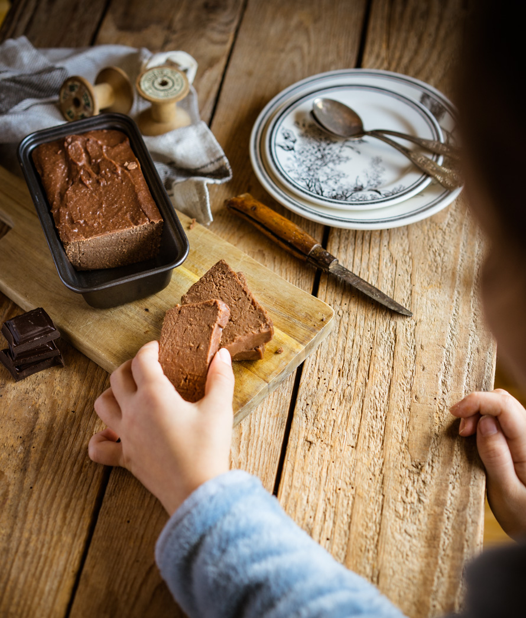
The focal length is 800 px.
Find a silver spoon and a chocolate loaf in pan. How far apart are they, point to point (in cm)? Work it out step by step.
Silver spoon: pixel (355, 129), depth: about 83.8 cm
Chocolate loaf in pan: pixel (98, 199), depth: about 73.0 cm
Offset in the image plane: about 26.3 cm
Depth offset = 83.8 - 73.0 = 10.8 cm
Straight-line distance = sqrt(offset in the image plane^2 + depth offset^2) = sqrt(26.3^2 + 10.8^2) = 28.4 cm
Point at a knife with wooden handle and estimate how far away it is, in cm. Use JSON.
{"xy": [302, 245], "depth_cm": 76.1}
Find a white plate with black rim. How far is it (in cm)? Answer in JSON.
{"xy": [357, 215], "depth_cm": 78.2}
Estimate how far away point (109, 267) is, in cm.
74.2
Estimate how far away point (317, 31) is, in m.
0.953
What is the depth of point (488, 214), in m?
0.513
